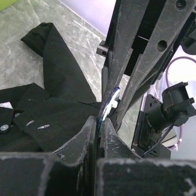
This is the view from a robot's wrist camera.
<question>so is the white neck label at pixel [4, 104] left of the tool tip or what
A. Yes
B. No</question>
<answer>A.</answer>
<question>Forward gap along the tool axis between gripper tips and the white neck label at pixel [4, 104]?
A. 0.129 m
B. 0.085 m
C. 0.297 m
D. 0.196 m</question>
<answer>A.</answer>
